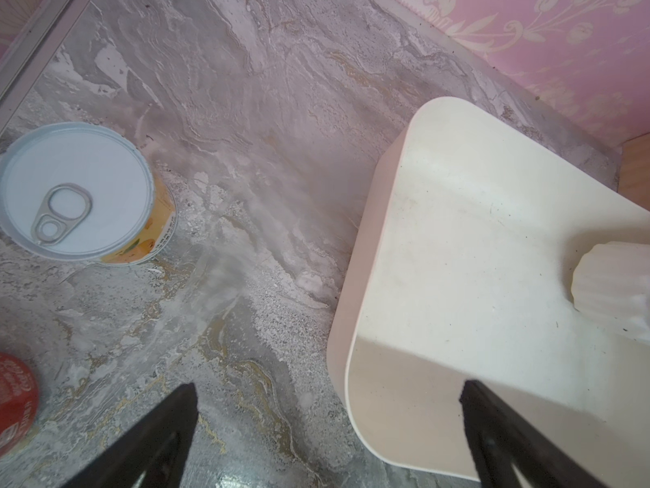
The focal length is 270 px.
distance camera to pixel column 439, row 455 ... 0.195 meters.
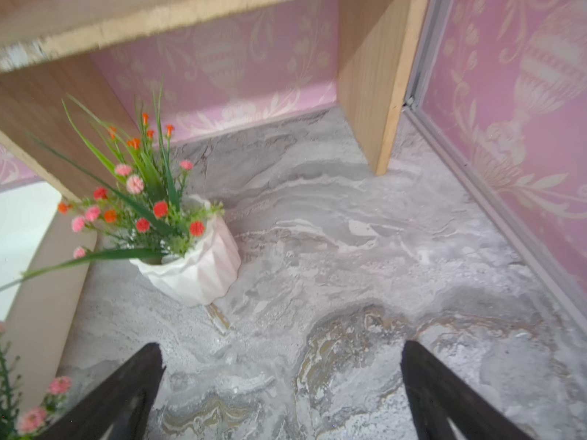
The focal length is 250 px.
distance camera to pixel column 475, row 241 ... 0.278 meters.
